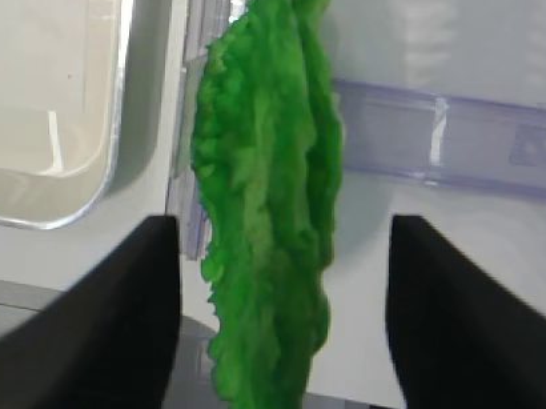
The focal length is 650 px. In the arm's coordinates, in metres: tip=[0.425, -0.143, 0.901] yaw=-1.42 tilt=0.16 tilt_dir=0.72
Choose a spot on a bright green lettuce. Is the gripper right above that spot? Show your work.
Bright green lettuce: at (260, 213)
Where the gripper would land: (295, 192)
Error right in the image ≈ -0.009 m
Error up in the image ≈ -0.007 m
Image right, in the arm's axes = (cos(yaw), sin(yaw)) = (cos(-1.42), sin(-1.42)) = (0.150, -0.989)
Image up, in the arm's axes = (-sin(yaw), cos(yaw)) = (0.989, 0.150)
Move = error right × image right + error up × image up = -0.009 × (0.150, -0.989) + (-0.007) × (0.989, 0.150) = (-0.008, 0.008) m
Goal = tip + move = (0.425, -0.143) + (-0.008, 0.008) = (0.417, -0.135) m
Distance to move = √((-0.008)² + 0.008²) = 0.011 m
Lined up (within 0.02 m)? 0.011 < 0.02, so yes
